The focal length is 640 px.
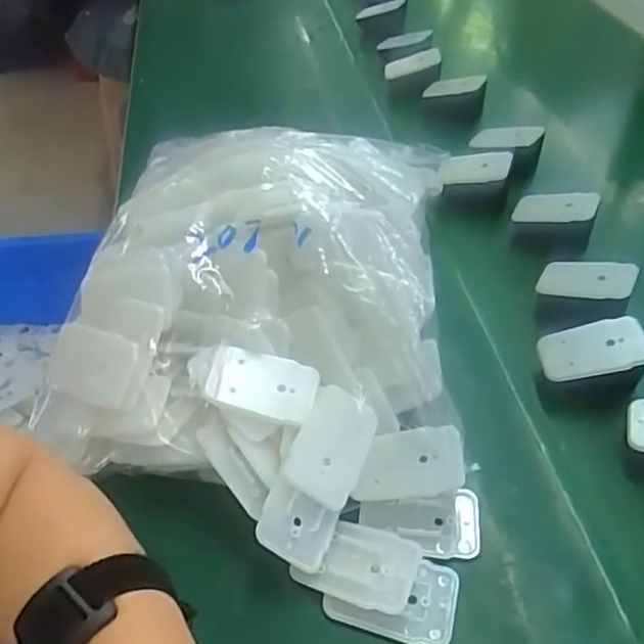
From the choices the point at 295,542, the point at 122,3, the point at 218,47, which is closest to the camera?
the point at 295,542

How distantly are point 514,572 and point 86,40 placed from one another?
142.8cm

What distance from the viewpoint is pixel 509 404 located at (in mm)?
443

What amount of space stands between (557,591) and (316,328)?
0.22 meters

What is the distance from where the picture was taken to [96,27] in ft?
4.38

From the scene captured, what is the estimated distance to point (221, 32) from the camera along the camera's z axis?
42.52 inches

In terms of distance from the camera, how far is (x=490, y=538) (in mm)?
369

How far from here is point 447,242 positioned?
0.55 m

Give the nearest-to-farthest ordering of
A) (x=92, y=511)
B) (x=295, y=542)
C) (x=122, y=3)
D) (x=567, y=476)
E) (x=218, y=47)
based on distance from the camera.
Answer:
(x=92, y=511) → (x=295, y=542) → (x=567, y=476) → (x=218, y=47) → (x=122, y=3)

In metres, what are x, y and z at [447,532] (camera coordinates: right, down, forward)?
(0.073, 0.122, 0.373)

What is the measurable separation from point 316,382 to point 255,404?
0.04 meters

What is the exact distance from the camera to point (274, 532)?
353 millimetres

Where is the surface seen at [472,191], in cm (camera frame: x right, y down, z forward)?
(13.9, -12.0, 58.8)

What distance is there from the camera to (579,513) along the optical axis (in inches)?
15.17

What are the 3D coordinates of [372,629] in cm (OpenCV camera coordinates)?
(2.7, 16.3, 33.9)

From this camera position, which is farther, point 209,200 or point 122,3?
point 122,3

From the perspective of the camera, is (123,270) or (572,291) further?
(572,291)

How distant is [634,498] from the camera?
0.39 m

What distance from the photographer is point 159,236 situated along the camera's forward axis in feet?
1.42

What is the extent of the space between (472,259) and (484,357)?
108 millimetres

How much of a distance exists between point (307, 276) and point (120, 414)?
15.0 cm

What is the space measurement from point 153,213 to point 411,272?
0.601 ft
